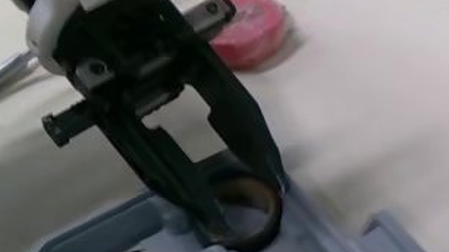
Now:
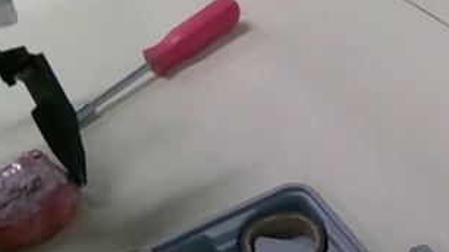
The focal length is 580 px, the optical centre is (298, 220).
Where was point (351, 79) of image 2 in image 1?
[305, 29]
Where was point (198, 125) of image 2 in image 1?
hidden
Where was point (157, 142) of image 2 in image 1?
hidden
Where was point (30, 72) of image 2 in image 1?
moved
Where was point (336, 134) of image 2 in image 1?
[290, 88]
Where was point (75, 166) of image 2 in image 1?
moved
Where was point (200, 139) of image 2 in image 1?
hidden
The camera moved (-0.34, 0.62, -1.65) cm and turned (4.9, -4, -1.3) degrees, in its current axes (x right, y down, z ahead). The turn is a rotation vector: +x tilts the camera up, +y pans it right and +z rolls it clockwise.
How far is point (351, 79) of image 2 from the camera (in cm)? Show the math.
In image 1: (305, 29)
Lens distortion: small
Without the rotation = (305, 29) rotated by (-4.9, 4, 1.3) degrees = (349, 83)
Disparity in y = 83 - 79 = 4 px, too small to triangulate
Depth by eye ≈ 39.2 cm
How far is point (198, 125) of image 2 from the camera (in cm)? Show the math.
In image 1: hidden, so can't triangulate
Depth by eye ≈ 37.6 cm
